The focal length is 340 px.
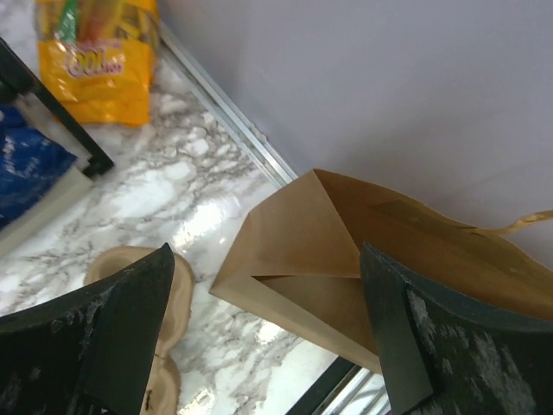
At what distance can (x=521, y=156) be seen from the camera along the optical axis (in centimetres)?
23.1

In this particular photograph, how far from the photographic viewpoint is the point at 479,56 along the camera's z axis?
20.5 centimetres

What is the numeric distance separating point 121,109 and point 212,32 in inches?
5.91

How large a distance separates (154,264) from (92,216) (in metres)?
0.350

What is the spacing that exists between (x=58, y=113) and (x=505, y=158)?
0.424m

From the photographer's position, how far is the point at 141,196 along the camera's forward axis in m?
0.437

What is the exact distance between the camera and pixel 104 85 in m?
0.391

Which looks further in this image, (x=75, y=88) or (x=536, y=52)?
(x=75, y=88)

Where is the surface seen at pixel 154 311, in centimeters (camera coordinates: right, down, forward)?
(-4.6, 3.8, 12.5)

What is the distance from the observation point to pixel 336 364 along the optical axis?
1.505ft

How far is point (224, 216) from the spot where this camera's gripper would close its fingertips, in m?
0.314

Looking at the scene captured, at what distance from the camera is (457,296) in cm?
8.9

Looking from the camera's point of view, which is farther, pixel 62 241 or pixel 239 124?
pixel 239 124

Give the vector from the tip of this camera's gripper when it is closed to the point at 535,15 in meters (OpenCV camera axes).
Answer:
(0.137, -0.118, 0.022)

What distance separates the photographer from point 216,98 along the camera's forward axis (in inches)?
19.52

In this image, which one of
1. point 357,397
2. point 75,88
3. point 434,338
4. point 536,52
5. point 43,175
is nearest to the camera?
point 434,338

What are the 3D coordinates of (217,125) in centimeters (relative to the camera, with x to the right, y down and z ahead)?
(-8.6, -11.6, 47.2)

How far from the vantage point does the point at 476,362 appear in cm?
6.2

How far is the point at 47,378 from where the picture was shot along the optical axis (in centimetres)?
6.8

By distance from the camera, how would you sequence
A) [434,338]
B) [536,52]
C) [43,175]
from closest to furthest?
1. [434,338]
2. [536,52]
3. [43,175]

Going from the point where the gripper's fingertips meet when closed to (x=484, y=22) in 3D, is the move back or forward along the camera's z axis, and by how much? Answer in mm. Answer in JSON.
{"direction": "forward", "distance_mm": 40}

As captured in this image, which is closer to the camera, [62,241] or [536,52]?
[536,52]

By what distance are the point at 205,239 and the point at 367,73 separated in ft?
0.924

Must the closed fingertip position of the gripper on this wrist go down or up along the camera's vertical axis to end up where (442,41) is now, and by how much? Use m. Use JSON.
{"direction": "up", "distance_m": 0.127}

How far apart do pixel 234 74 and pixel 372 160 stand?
0.231 meters

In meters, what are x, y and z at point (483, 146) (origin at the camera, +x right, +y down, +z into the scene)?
(0.151, -0.046, 0.247)
